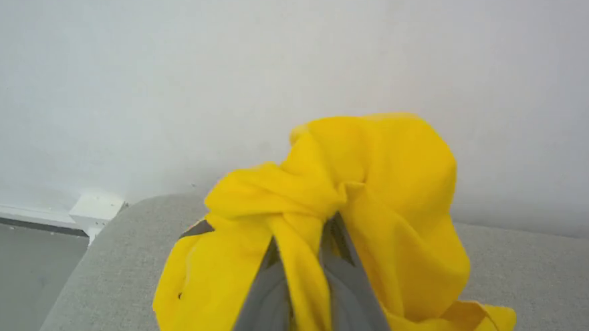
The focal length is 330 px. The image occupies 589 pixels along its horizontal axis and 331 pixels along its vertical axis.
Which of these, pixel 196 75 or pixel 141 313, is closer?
pixel 141 313

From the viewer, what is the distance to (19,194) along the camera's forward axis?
0.695 metres

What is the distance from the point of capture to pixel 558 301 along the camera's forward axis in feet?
0.959

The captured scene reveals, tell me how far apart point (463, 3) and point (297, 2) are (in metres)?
0.151

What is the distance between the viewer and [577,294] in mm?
298

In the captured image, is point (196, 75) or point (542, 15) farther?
point (196, 75)

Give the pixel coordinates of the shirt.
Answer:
(377,177)

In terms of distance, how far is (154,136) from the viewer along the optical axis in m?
0.494

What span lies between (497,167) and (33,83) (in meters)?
0.625

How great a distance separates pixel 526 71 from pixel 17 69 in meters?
0.604

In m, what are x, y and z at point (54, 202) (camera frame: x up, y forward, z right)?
(-0.075, 0.690, -0.484)

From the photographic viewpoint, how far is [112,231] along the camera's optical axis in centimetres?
37.8

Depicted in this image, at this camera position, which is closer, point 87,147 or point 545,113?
point 545,113

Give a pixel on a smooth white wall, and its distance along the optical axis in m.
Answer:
(325, 36), 0.340 m

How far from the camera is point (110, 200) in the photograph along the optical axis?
0.642 metres

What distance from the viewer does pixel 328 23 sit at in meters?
0.329

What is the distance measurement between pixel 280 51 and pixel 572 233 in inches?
21.04

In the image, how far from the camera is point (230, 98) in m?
0.421

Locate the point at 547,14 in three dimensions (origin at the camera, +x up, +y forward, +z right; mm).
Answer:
(137, 281, 227)
